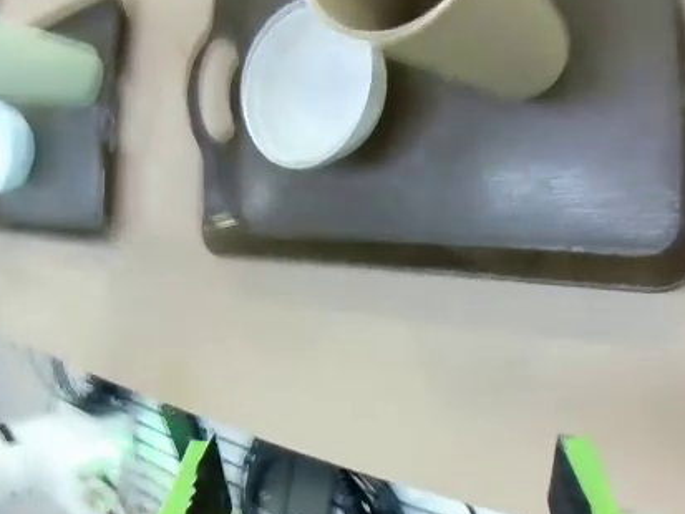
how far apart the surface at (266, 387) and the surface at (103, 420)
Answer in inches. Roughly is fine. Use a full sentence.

Measured in 3D, the distance from the surface at (266, 387) to the surface at (103, 420) is 21 inches.

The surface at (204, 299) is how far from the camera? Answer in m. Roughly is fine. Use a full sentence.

Along the camera's viewing axis, the surface at (204, 299) is 0.54 metres out.

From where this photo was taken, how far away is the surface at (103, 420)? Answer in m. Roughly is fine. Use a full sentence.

In camera coordinates, the surface at (103, 420) has a depth of 0.89 metres.

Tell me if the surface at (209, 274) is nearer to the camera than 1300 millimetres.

Yes

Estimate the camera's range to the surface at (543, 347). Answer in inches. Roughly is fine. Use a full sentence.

The distance from the camera to the surface at (543, 347) is 14 inches.

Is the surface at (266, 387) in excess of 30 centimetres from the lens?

Yes

